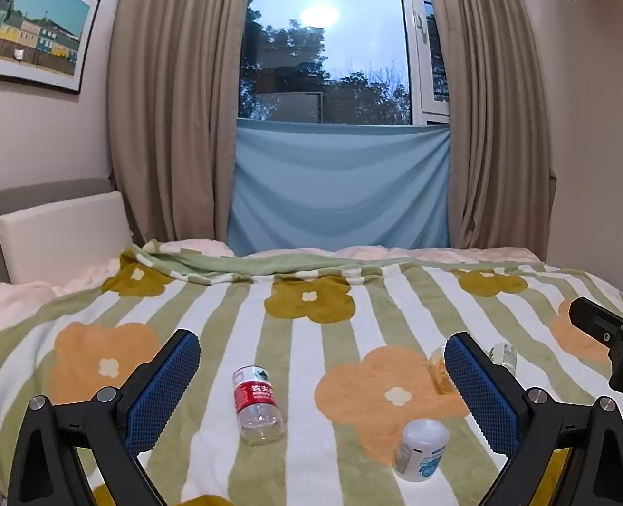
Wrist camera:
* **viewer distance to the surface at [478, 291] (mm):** 722
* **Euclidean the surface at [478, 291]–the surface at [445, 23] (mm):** 1217
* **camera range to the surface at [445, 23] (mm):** 950
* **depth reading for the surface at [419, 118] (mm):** 1247
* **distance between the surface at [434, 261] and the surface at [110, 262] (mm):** 1165
